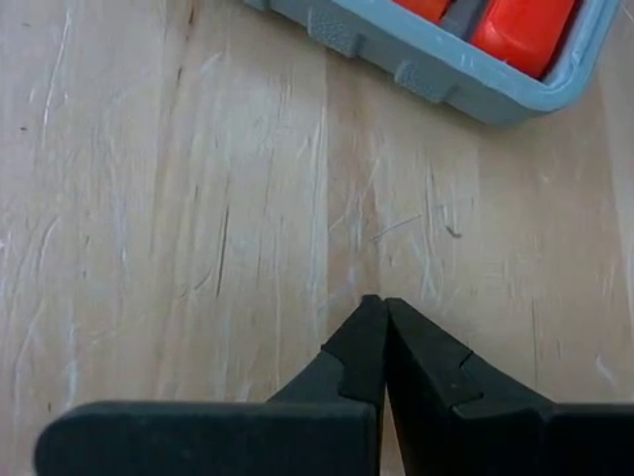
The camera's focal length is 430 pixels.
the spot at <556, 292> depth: 11 cm
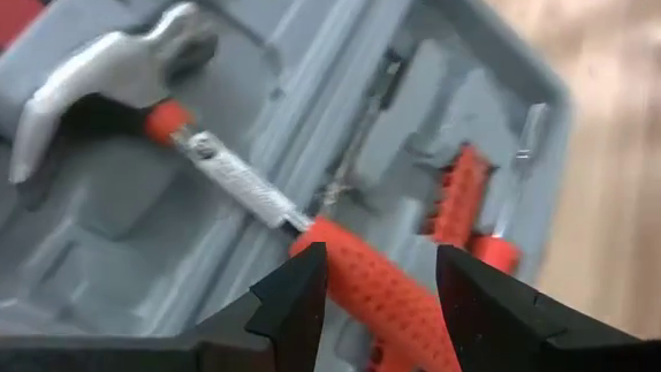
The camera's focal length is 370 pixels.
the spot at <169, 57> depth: 11 cm
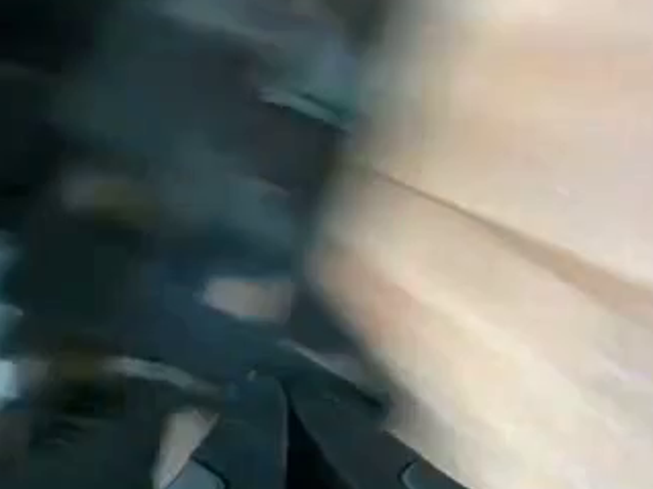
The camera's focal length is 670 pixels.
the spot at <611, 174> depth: 24 cm
